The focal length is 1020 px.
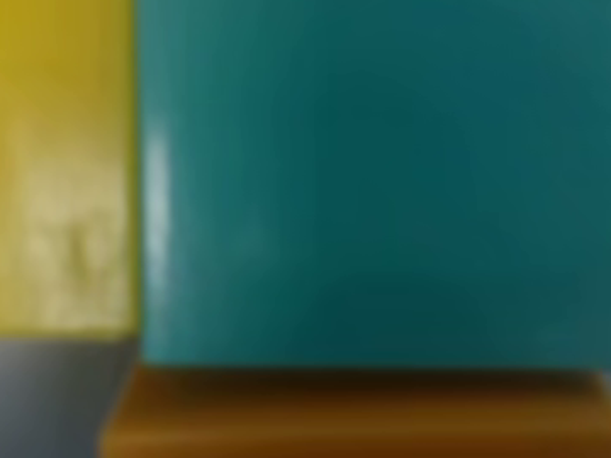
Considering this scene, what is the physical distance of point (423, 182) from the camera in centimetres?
8.3

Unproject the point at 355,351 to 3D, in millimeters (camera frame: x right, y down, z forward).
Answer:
(4, 10, 85)

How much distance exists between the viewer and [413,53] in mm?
81

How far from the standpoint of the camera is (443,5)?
0.081m

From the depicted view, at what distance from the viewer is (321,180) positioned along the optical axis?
8.3 cm

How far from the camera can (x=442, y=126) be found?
82mm

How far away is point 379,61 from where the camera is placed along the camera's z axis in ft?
0.267

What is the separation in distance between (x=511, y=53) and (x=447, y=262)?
0.017m

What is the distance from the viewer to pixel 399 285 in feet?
0.277

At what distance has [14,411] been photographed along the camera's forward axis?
0.390 feet

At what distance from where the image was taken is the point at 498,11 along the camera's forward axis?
81 millimetres

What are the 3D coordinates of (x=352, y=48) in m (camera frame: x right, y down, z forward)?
(0.004, -0.014, 0.081)

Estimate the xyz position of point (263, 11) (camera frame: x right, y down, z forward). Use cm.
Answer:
(-0.3, -1.7, 8.1)
